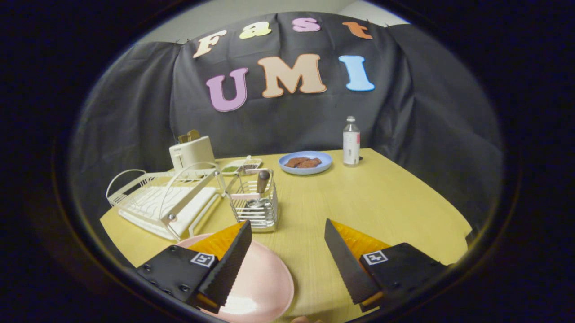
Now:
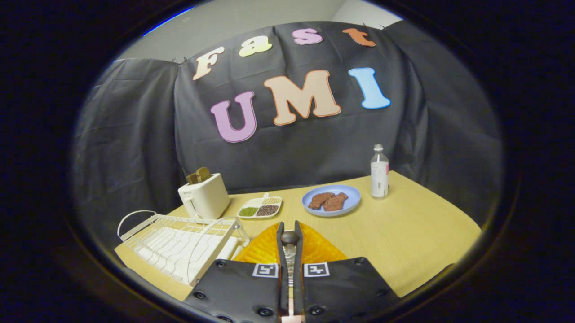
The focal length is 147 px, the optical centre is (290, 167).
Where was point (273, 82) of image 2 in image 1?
[266, 61]
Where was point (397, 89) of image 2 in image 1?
[384, 77]
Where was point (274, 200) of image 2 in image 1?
[255, 161]
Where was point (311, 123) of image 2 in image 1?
[296, 98]
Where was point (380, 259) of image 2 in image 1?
[341, 210]
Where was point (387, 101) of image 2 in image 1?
[371, 86]
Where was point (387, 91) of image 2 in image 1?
[373, 77]
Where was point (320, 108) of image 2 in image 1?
[306, 86]
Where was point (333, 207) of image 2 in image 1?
[305, 167]
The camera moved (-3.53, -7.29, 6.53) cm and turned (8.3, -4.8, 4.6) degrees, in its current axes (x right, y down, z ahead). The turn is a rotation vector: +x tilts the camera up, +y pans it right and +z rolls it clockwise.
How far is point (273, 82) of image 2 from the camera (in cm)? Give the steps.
Match in image 1: (266, 61)
Lens distortion: too large to triangulate
Depth ≈ 64.7 cm
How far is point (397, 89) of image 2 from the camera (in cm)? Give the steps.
Match in image 1: (384, 77)
Lens distortion: too large to triangulate
Depth ≈ 50.7 cm
